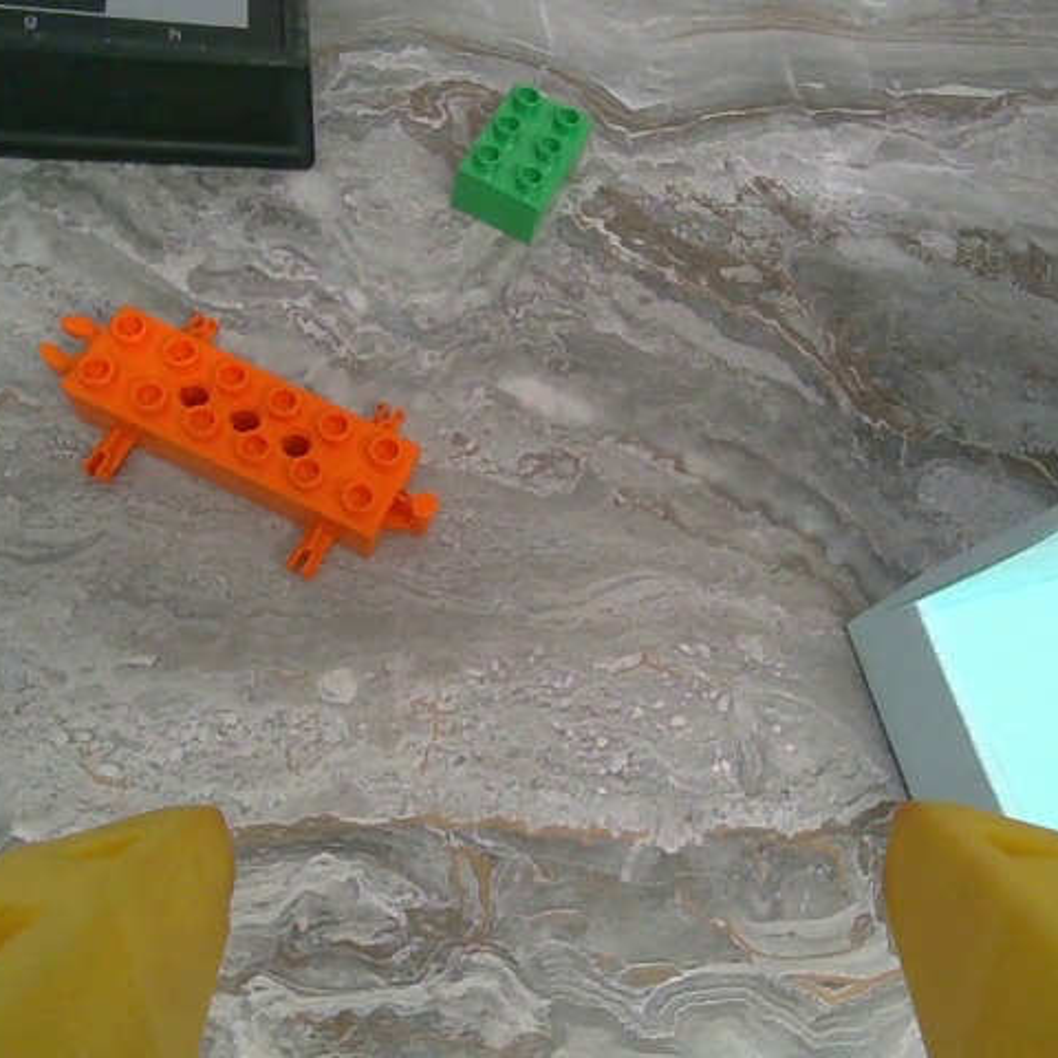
Question: To move the orange block at 243,430 to the centre of the picture, should it be slid left or right?
Answer: right

Question: If a loop walks image rows from top to bottom, which of the green block at 523,162 or the orange block at 243,430 does it hit first?
Answer: the green block

